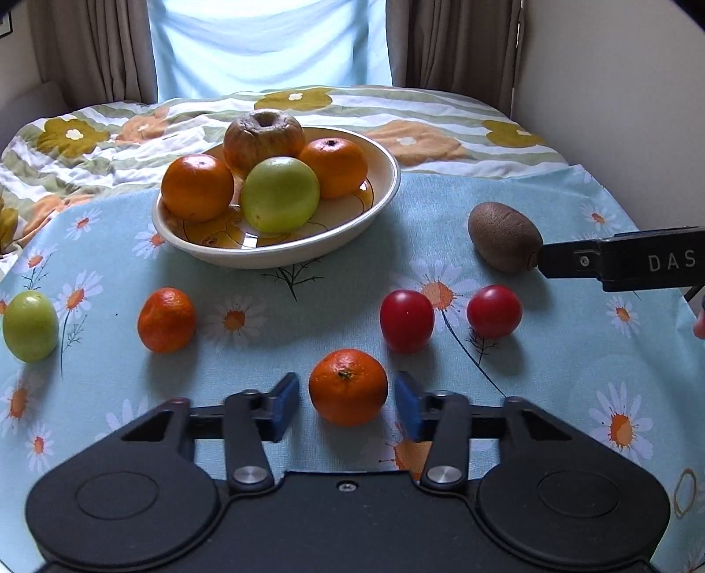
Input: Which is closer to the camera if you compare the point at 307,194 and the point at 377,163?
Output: point at 307,194
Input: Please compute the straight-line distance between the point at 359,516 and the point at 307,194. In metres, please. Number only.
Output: 0.195
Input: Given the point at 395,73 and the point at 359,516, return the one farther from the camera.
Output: point at 395,73
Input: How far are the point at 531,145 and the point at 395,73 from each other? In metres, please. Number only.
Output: 0.785
